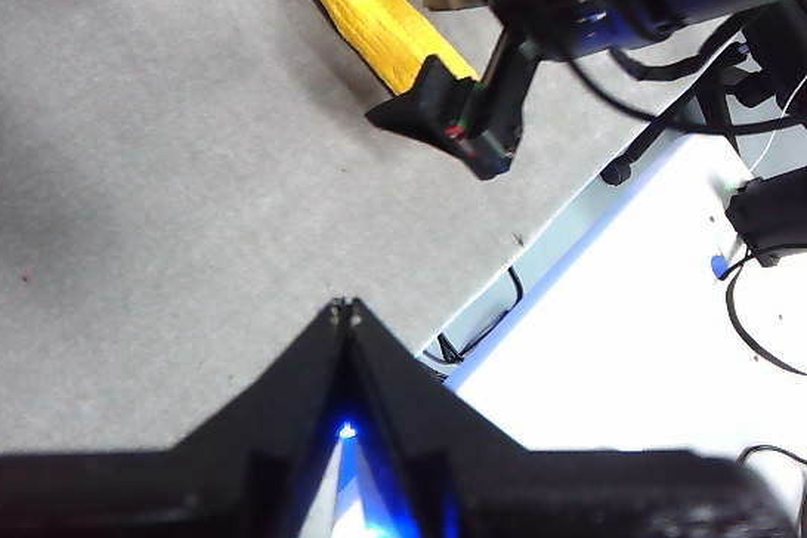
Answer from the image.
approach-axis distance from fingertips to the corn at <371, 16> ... 28.6 cm
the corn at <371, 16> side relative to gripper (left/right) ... right
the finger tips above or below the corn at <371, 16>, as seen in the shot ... below
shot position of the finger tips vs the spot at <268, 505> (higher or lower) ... higher
